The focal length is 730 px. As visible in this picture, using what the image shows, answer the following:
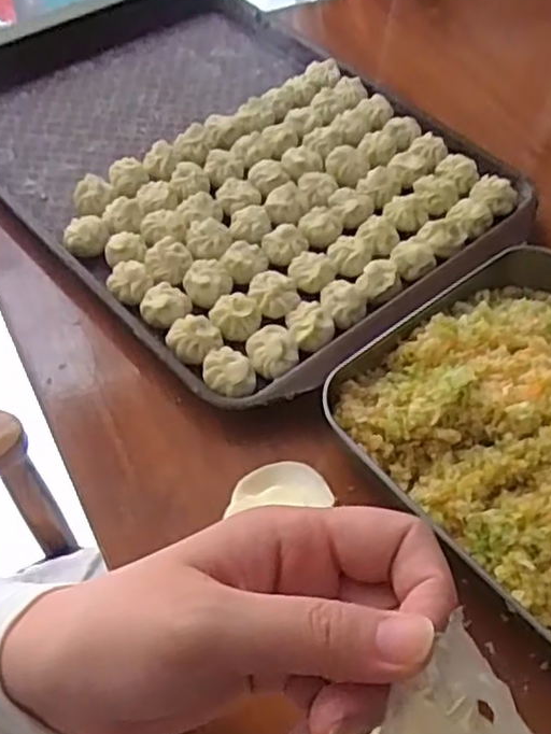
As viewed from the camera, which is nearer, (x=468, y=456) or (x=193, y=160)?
(x=468, y=456)

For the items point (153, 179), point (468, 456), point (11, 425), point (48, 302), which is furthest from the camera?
point (11, 425)

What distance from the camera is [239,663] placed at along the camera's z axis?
189 mm

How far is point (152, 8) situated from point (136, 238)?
0.941 feet

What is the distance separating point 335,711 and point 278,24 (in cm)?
64.2

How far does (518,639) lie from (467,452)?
0.306ft

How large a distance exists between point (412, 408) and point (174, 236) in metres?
0.202

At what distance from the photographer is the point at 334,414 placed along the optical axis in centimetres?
37.5

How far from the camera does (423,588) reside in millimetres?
206

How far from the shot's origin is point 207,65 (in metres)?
0.616

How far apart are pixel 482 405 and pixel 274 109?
317 mm

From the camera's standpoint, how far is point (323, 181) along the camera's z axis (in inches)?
20.43

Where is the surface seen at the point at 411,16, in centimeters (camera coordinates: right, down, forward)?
(13.5, -34.8, 73.5)

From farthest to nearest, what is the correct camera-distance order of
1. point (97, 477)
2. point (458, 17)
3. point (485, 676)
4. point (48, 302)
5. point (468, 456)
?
point (458, 17) → point (48, 302) → point (97, 477) → point (468, 456) → point (485, 676)

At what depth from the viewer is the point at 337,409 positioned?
0.376 m

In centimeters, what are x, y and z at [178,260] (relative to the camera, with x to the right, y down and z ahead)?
(-6.2, -6.7, 46.0)

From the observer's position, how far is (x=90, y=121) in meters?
0.578

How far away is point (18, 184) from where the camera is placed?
1.723 feet

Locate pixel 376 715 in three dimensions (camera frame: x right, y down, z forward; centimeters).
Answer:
(2.7, 9.3, 19.2)

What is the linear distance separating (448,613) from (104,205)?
0.372m

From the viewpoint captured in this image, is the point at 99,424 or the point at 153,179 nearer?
the point at 99,424

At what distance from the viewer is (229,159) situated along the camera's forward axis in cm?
52.5

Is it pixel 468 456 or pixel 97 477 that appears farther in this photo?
pixel 97 477
